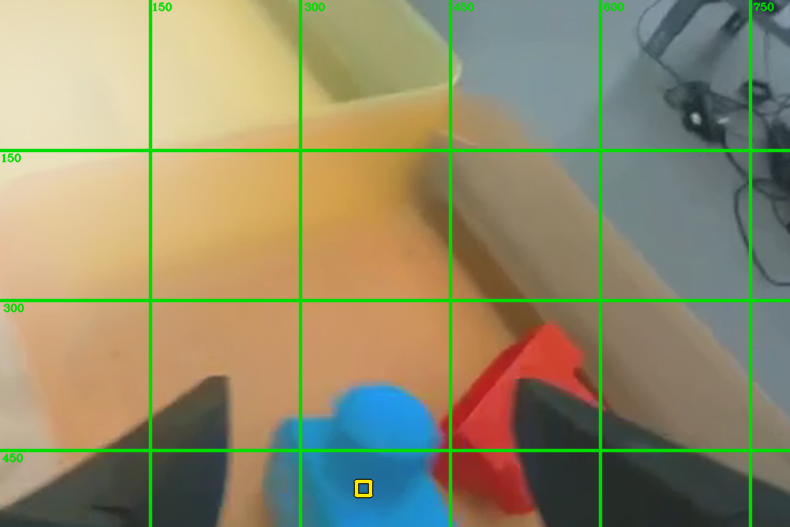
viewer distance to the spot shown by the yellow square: 6 in.
